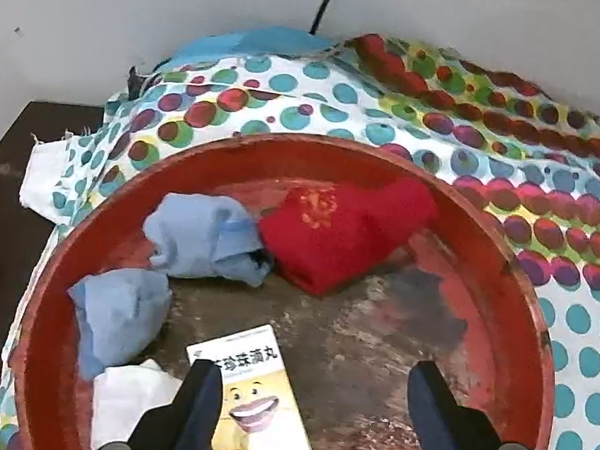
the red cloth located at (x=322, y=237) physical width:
5.5 cm
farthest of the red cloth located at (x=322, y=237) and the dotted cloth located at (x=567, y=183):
The dotted cloth
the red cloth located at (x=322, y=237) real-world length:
10.1 cm
